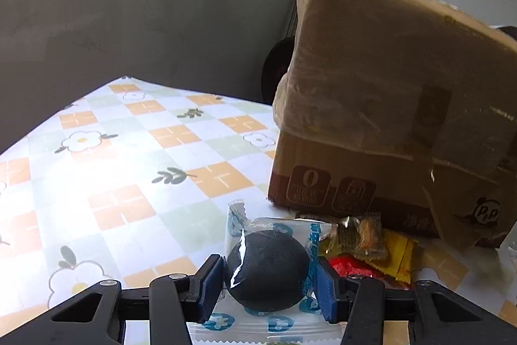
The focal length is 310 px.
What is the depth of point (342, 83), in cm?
22.9
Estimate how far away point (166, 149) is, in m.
0.361
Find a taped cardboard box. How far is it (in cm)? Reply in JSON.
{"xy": [413, 112], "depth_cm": 23.0}
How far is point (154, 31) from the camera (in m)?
0.991
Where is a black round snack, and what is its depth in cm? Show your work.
Pixel: (266, 280)
Endpoints: (258, 310), (274, 230)
Apparent size = sqrt((274 - 258)^2 + (310 - 230)^2) = 82 px
Real size ≈ 3.5 cm
Depth = focal length * real size / apparent size = 310 * 3.5 / 82 = 13.2 cm
